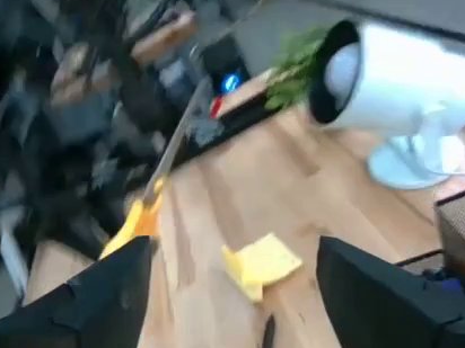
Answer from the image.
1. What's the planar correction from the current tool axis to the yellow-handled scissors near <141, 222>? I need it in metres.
0.059m to the left / 0.062m down
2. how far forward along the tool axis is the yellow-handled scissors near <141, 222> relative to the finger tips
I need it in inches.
6.0in
